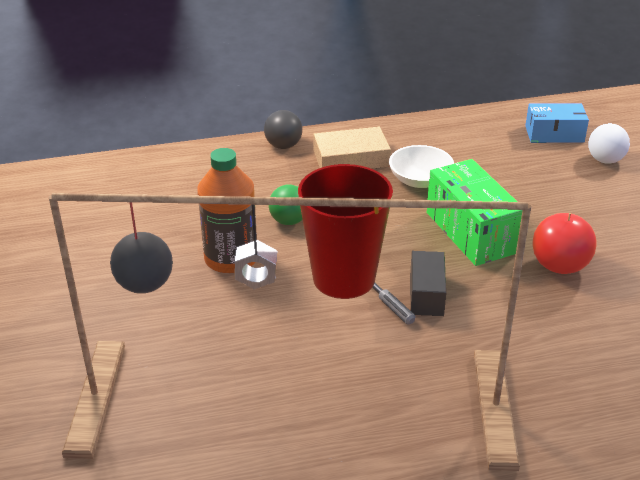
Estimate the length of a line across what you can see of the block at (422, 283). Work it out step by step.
Real span ≈ 4.1 cm
Edges: (410, 283), (445, 283)
Apparent span = 445 - 410 = 35 px
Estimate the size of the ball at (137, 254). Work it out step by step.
Real span ≈ 5.6 cm
Edges: (127, 235), (155, 289)
Apparent span = √((155 - 127)² + (289 - 235)²) = 61 px
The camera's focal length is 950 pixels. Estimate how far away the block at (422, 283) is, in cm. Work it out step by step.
Depth = focal length · real span / apparent span = 950 · 4.1 / 35 = 111.3 cm
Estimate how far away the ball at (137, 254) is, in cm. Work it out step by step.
Depth = focal length · real span / apparent span = 950 · 5.6 / 61 = 87.2 cm
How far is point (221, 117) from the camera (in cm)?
324.6
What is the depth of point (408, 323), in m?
1.101
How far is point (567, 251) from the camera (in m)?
1.133
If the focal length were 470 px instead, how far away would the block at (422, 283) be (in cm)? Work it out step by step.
Depth = focal length · real span / apparent span = 470 · 4.1 / 35 = 55.1 cm
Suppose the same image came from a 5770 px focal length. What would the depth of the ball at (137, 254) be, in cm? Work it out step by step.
Depth = focal length · real span / apparent span = 5770 · 5.6 / 61 = 529.7 cm
